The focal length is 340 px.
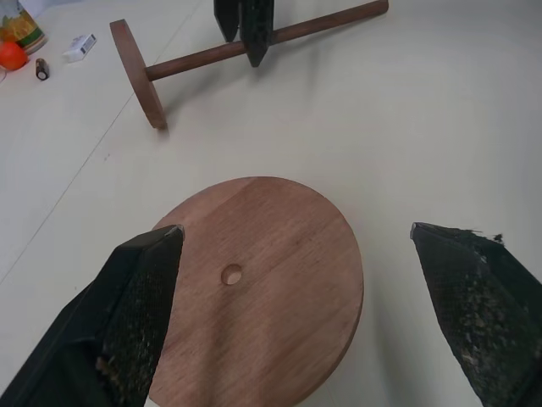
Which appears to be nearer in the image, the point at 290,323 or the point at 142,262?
the point at 142,262

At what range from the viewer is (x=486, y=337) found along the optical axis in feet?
0.220

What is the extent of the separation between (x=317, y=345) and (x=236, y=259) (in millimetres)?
60

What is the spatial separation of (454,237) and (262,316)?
0.096 metres

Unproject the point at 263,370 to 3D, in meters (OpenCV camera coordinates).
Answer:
(-0.003, 0.070, 0.140)

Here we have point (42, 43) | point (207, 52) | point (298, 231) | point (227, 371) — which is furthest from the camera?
point (42, 43)

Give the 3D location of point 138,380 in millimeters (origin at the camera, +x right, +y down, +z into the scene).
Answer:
(-27, 36, 67)

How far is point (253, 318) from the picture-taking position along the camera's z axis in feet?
0.502

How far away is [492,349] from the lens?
6.5cm

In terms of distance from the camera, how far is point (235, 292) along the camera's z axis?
0.163m

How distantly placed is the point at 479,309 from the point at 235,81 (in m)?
0.326

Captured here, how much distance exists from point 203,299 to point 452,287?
0.119m

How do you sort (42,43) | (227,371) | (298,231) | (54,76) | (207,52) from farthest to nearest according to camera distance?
(42,43) > (54,76) > (207,52) > (298,231) > (227,371)

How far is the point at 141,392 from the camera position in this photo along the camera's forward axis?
0.068 m

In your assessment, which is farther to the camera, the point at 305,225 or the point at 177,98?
the point at 177,98

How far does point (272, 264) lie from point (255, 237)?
0.020 m

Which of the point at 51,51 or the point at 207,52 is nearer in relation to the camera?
the point at 207,52

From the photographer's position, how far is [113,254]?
0.073 meters

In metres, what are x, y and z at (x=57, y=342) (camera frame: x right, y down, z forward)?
(-0.036, 0.023, 0.055)

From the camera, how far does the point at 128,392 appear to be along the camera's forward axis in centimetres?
6.3

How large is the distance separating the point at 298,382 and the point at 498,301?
0.310ft

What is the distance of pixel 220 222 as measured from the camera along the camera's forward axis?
193 mm

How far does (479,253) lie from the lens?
70 mm
